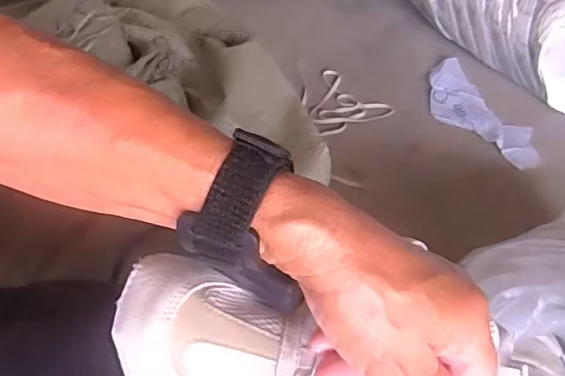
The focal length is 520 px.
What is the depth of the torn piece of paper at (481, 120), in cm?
99.5
